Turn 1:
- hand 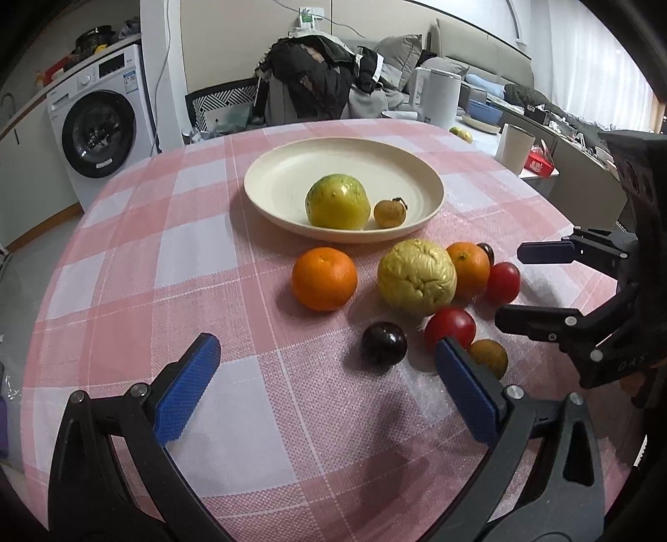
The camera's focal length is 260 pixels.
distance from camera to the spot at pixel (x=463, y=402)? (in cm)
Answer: Around 7.7 cm.
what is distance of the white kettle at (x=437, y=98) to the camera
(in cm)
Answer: Around 75.2 cm.
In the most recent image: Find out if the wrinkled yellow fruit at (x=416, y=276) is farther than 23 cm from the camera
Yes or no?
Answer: No.
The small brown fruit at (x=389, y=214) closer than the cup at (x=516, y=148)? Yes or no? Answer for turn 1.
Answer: Yes.
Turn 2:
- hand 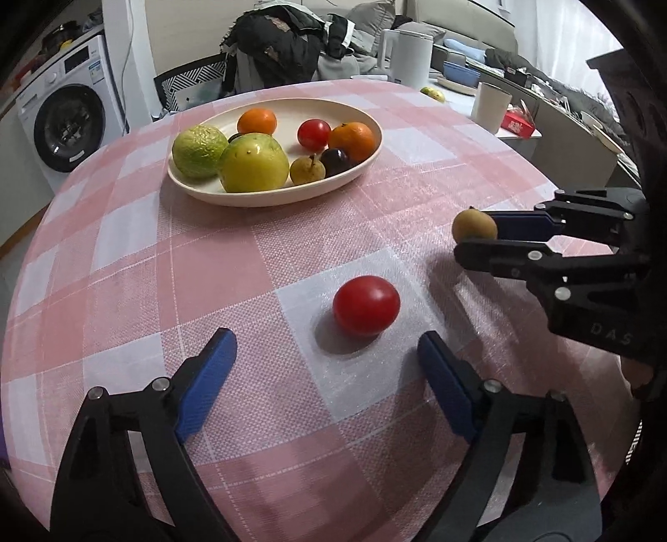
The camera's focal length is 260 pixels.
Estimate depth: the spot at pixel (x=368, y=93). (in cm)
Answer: Around 40.5 cm.
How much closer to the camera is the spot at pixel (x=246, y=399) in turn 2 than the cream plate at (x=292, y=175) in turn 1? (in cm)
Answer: 18.6 cm.
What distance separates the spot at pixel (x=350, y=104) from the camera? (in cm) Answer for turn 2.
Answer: Around 35.7 cm.
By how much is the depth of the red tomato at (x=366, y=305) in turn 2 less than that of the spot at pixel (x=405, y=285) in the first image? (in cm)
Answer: 2.7 cm.
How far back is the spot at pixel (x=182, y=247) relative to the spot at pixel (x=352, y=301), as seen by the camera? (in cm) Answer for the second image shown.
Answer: Around 5.3 cm.
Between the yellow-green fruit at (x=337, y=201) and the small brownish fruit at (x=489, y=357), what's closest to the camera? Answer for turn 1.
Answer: The small brownish fruit.
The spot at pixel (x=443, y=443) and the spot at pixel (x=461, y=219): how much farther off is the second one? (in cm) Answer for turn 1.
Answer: Around 14.7 cm.
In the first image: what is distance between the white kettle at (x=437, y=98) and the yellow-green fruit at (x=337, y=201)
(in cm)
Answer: Around 89.6 cm.
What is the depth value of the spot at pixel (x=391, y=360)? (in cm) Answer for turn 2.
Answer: Around 12.7 cm.
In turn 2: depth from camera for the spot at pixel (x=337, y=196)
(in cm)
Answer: Around 20.5 cm.
